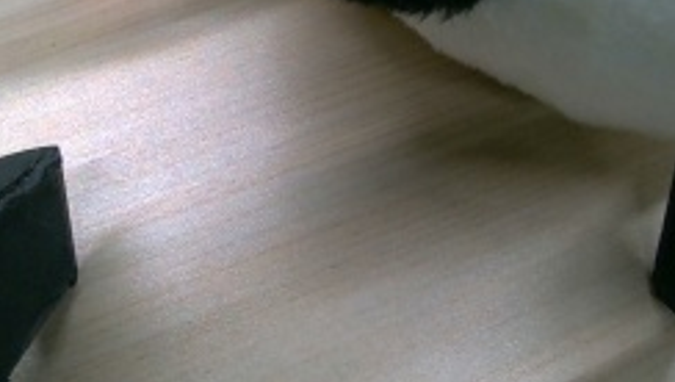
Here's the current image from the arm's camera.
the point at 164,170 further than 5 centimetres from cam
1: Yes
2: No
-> 1
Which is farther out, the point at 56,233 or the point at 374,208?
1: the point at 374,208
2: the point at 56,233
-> 1
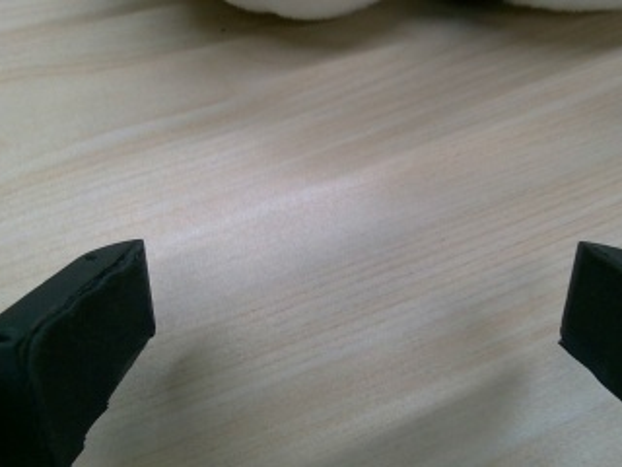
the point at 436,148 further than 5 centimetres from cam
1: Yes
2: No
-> 1
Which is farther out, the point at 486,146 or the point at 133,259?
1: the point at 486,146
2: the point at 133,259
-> 1
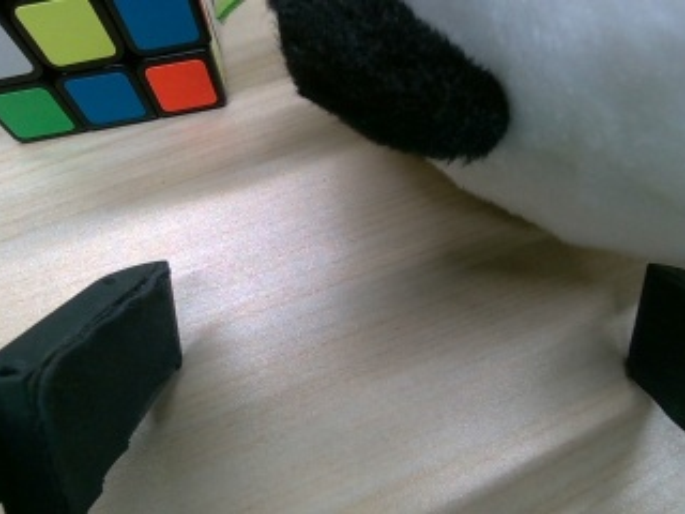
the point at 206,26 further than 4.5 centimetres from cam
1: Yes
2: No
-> 1
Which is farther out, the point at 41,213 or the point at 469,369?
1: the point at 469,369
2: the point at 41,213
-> 2
